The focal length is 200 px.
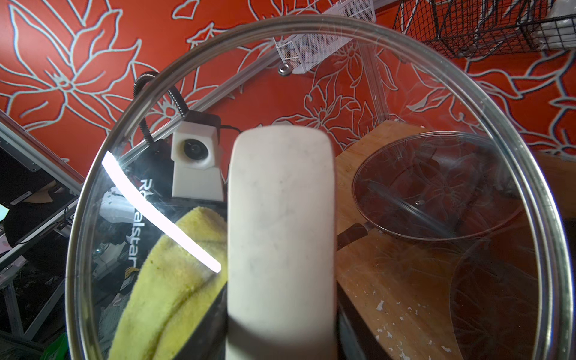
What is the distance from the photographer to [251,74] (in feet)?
2.139

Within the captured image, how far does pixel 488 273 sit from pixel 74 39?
0.961m

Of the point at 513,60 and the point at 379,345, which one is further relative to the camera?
the point at 513,60

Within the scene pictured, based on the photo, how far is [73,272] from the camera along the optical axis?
4.84 inches

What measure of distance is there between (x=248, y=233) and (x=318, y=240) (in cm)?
2.5

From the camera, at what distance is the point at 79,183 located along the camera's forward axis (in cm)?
60.0

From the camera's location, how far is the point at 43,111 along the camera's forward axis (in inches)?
21.04

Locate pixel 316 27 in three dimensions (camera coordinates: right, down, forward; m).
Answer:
(0.026, -0.103, 0.150)

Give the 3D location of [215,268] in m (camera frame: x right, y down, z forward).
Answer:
(-0.040, 0.052, 0.120)

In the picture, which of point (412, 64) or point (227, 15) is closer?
point (412, 64)

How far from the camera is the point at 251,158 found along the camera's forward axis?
73 millimetres

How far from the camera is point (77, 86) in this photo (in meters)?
0.537

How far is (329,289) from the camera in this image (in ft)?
0.230

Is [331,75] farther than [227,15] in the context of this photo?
Yes

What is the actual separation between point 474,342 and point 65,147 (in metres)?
0.957

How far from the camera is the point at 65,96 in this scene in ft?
1.762

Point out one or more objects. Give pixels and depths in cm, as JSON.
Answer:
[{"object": "cloth", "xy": [162, 280], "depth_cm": 11.7}]

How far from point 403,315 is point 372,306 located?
0.175ft
